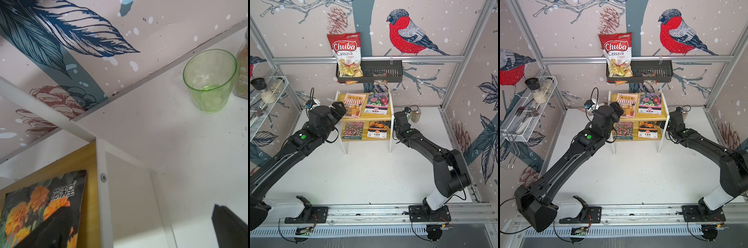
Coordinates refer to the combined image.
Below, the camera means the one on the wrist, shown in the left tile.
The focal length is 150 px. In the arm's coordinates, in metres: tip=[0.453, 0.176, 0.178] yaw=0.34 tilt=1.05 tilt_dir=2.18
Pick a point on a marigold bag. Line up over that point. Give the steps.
Marigold bag: pixel (38, 204)
Going straight down, the gripper lands at: (187, 219)
Error right in the picture ≈ -0.098 m
Error up in the picture ≈ 0.007 m
Picture right, in the arm's axes = (cos(yaw), sin(yaw)) = (cos(0.34), sin(0.34)) = (0.943, 0.333)
Picture up, in the arm's axes = (-sin(yaw), cos(yaw)) = (-0.333, 0.943)
Move = error right · picture right + error up · picture up = -0.098 · (0.943, 0.333) + 0.007 · (-0.333, 0.943) = (-0.095, -0.026) m
Target = tip + move = (0.453, 0.176) + (-0.095, -0.026) = (0.358, 0.150) m
Length of the move = √((-0.095)² + (-0.026)²) = 0.098 m
Lined up before the move (within 0.02 m)? 0.098 ≥ 0.02, so no
